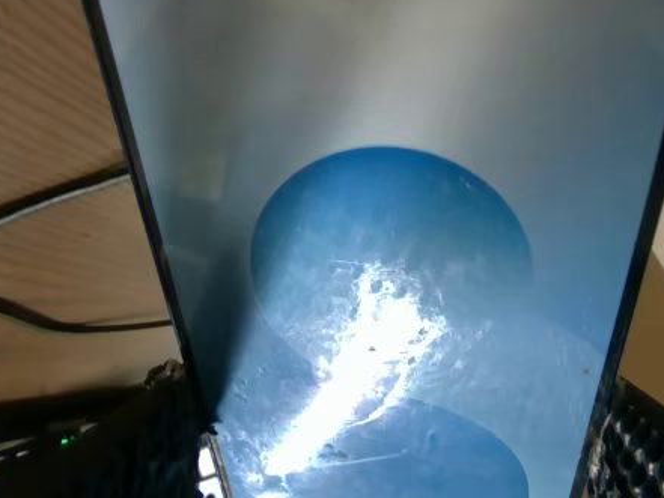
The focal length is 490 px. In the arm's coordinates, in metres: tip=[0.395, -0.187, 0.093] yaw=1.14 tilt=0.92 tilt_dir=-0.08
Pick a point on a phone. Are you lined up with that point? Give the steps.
Phone: pixel (401, 116)
Where the gripper would land if it went straight down: (397, 400)
Gap right in the picture ≈ 0.017 m
Gap up in the picture ≈ 0.040 m
Picture right, in the arm's axes = (cos(yaw), sin(yaw)) = (cos(1.14), sin(1.14)) = (0.418, 0.909)
Picture up, in the arm's axes = (-sin(yaw), cos(yaw)) = (-0.909, 0.418)
Move = gap right × picture right + gap up × picture up = 0.017 × (0.418, 0.909) + 0.040 × (-0.909, 0.418) = (-0.029, 0.032) m
Goal = tip + move = (0.395, -0.187) + (-0.029, 0.032) = (0.366, -0.155) m
Distance to move = √((-0.029)² + 0.032²) = 0.043 m
Lined up (within 0.02 m)? 0.043 ≥ 0.02, so no
